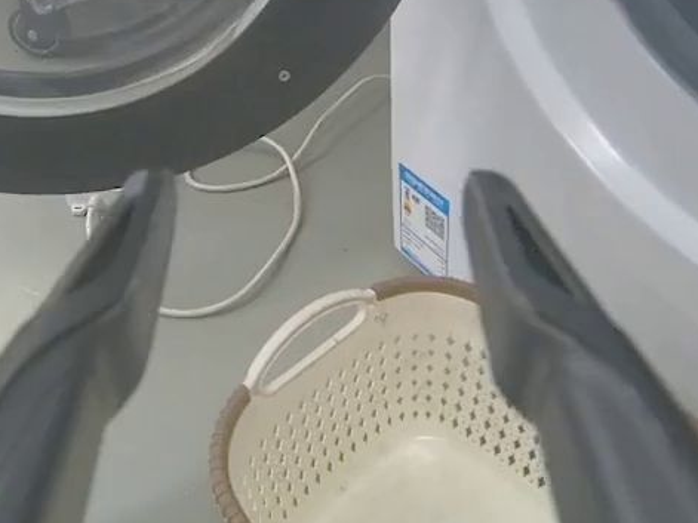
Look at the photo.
| point column 188, row 128 distance from lens | 464 millimetres |
| point column 91, row 57 camera range | 375 millimetres |
| range to point column 248, row 465 | 497 millimetres |
| distance from camera to point column 394, row 286 | 541 millimetres |
| closer to viewer point column 657, row 251 vs point column 374, row 425 | Point column 657, row 251 |
| point column 394, row 286 / point column 374, row 425 distance | 131 millimetres |
| point column 648, row 102 camera depth | 432 millimetres |
| measured distance point column 648, row 102 to point column 657, row 251 | 90 millimetres |
